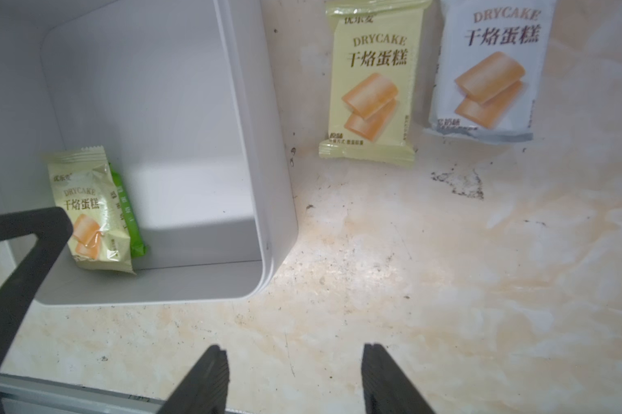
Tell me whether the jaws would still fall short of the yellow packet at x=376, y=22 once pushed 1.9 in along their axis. Yep.
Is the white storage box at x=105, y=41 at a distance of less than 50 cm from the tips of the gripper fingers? Yep.
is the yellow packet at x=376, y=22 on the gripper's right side Yep.
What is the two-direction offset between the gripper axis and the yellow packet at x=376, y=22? 1.6 in to the right, 3.8 in up.
